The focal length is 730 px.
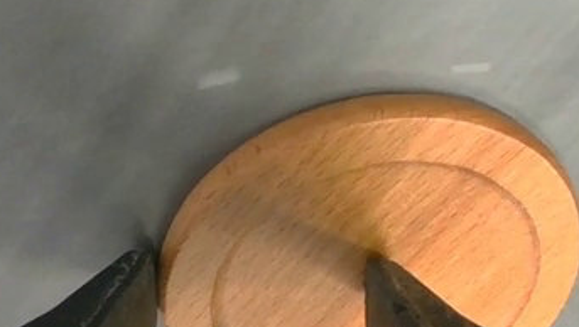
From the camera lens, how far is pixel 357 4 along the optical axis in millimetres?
123

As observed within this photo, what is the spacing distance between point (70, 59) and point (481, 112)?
7.4 cm

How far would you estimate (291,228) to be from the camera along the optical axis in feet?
0.462

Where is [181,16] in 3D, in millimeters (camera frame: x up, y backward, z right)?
(24, -120, -18)

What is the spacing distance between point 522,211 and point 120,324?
0.270ft

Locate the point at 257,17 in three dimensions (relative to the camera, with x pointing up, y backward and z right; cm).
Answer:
(2.4, -12.2, -0.5)

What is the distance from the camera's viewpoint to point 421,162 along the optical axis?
0.136 metres

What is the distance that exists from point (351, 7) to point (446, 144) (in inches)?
1.23

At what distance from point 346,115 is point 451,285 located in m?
0.049

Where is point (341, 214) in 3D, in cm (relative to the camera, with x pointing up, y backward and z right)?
(-1.0, -14.1, 1.0)

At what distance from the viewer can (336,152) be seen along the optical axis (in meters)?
0.133

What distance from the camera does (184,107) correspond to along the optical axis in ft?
0.426

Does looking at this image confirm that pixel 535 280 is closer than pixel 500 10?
No

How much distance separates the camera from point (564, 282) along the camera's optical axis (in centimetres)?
16.0

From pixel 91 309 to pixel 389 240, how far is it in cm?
6.3

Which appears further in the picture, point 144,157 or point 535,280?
point 535,280

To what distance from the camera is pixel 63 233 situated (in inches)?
5.59

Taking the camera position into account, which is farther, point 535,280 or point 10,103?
point 535,280

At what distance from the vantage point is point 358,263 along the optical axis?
149mm

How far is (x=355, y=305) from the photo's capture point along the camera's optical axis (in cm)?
15.6

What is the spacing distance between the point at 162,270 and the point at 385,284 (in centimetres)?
4.6
